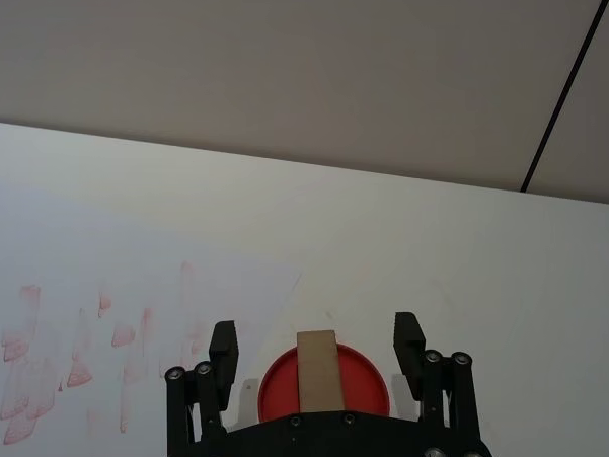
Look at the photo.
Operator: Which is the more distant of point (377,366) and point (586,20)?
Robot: Point (586,20).
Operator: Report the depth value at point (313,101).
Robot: 0.363 m.
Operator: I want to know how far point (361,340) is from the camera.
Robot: 0.242 m.
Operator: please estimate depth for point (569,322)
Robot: 0.249 m.
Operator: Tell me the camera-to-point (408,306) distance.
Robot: 0.258 m.
